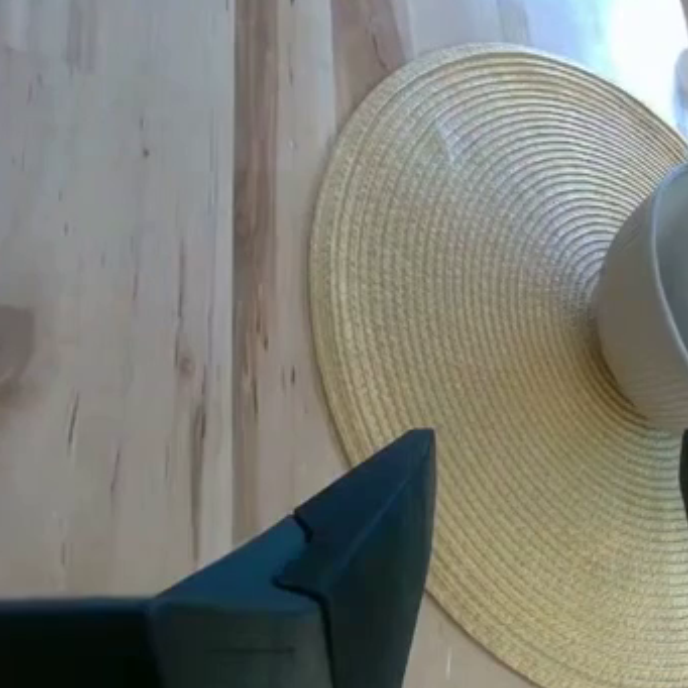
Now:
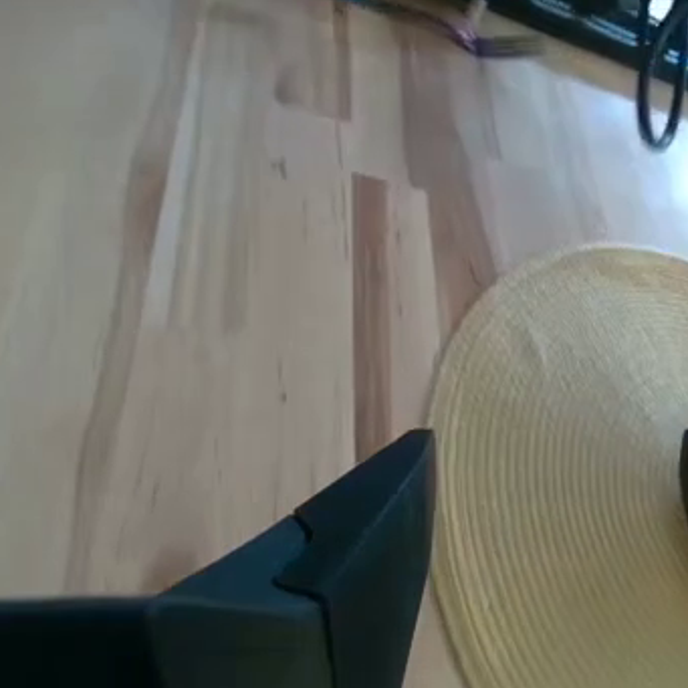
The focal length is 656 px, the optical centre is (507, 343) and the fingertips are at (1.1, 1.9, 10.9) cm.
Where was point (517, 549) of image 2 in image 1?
[409, 337]
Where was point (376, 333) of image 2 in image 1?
[261, 99]
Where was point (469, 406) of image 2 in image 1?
[365, 192]
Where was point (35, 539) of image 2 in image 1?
out of view
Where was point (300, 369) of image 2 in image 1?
[168, 125]
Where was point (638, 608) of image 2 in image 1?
[532, 406]
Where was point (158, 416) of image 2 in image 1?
out of view
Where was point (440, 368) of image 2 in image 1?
[335, 148]
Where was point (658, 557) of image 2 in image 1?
[558, 363]
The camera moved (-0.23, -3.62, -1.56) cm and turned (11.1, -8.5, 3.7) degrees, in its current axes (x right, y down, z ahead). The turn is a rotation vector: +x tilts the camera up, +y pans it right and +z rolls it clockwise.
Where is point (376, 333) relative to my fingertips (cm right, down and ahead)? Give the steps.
In image 1: (261, 99)
Lens distortion: small
Without the rotation = (261, 99) rotated by (-11.1, 8.5, -3.7) degrees = (366, 254)
Disparity in y = 254 - 333 = -79 px
Pixels from centre = 254 - 343 = -89 px
Depth = (focal length · move down - pixels from centre · move ahead) / disparity = (656 · (-3.62) - (-89) · (-1.56)) / (-79) = (-2374.72 - 138.84) / (-79) = -2513.56 / (-79) = 31.8 cm
Right of the camera = (x - centre x) · depth / focal length = (376 - 507) · 31.8 / 656 = -6.4 cm
Down from the camera = (y - centre y) · depth / focal length = (333 - 343) · 31.8 / 656 = -0.5 cm
Offset = (right, down, depth) - fingertips = (-6.4, -0.5, 31.8) - (1.1, 1.9, 10.9) = (-7.5, -2.4, 20.9) cm
Between the fingers? no
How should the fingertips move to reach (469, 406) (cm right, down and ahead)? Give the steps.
In image 1: (365, 192)
Lens distortion: small
Without the rotation = (365, 192) rotated by (-11.1, 8.5, -3.7) degrees = (462, 329)
Disparity in y = 329 - 406 = -77 px
Pixels from centre = 329 - 343 = -14 px
Depth = (focal length · move down - pixels from centre · move ahead) / disparity = (656 · (-3.62) - (-14) · (-1.56)) / (-77) = (-2374.72 - 21.84) / (-77) = -2396.56 / (-77) = 31.1 cm
Right of the camera = (x - centre x) · depth / focal length = (469 - 507) · 31.1 / 656 = -1.8 cm
Down from the camera = (y - centre y) · depth / focal length = (406 - 343) · 31.1 / 656 = 3.0 cm
Offset = (right, down, depth) - fingertips = (-1.8, 3.0, 31.1) - (1.1, 1.9, 10.9) = (-2.9, 1.1, 20.2) cm
Between the fingers? no
